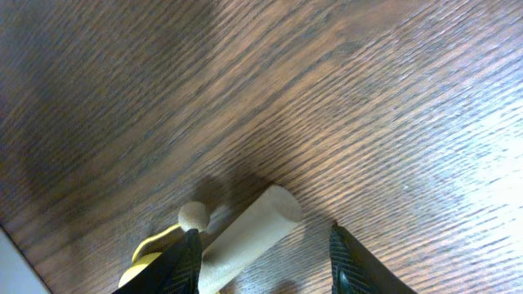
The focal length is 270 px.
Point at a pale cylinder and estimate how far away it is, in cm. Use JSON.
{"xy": [265, 223], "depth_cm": 8.3}
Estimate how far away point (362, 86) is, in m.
0.085
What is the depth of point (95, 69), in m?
0.107
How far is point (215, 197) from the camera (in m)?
0.107
